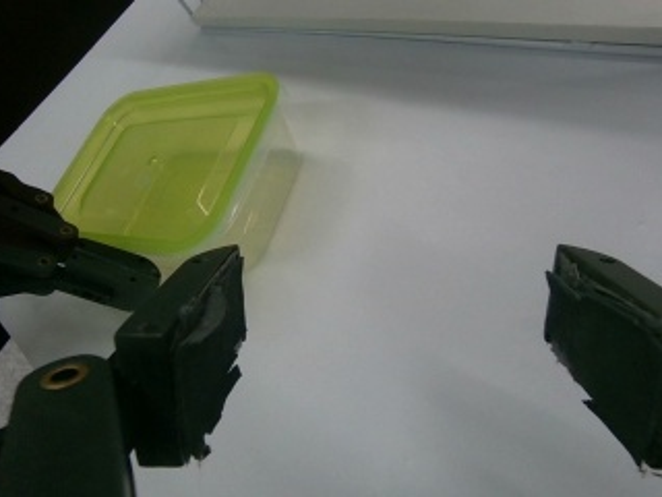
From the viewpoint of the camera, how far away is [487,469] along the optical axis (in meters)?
0.15

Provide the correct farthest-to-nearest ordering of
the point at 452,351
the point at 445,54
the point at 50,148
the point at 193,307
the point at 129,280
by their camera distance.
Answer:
the point at 50,148 → the point at 445,54 → the point at 129,280 → the point at 452,351 → the point at 193,307

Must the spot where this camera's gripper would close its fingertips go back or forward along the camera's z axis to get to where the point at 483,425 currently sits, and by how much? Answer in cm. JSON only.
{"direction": "forward", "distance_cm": 4.7}

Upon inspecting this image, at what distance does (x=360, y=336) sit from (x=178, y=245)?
9.2 cm

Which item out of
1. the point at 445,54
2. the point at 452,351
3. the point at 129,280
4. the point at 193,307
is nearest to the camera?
the point at 193,307

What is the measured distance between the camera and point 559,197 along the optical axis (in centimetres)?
18.6

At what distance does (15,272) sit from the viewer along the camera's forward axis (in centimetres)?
20.0

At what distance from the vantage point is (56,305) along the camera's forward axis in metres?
0.31

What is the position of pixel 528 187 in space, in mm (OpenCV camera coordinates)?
(88, -27, 195)

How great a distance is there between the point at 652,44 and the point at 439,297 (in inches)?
5.80

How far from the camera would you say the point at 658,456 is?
0.07m

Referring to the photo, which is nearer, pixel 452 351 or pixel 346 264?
pixel 452 351

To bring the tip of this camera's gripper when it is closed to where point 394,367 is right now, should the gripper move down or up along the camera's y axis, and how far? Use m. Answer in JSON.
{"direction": "down", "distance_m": 0.043}

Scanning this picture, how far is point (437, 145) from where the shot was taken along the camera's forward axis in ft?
0.75

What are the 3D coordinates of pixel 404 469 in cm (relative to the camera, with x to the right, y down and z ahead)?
(2.7, 8.2, 16.4)

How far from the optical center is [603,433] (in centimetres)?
14.2

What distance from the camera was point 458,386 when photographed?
0.556ft

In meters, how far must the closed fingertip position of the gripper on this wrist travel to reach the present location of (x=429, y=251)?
0.10

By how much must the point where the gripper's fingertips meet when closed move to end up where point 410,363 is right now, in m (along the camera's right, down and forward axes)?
(0.017, 0.041, 0.071)

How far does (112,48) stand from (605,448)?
0.55 meters

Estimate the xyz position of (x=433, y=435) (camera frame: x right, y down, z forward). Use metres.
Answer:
(0.038, 0.070, 0.165)

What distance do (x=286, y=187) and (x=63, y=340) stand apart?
0.17 m

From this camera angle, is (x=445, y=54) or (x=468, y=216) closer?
(x=468, y=216)

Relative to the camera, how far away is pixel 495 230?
0.632ft

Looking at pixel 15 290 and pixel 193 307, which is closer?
pixel 193 307

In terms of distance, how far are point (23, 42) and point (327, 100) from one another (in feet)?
3.23

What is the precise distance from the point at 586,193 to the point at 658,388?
138mm
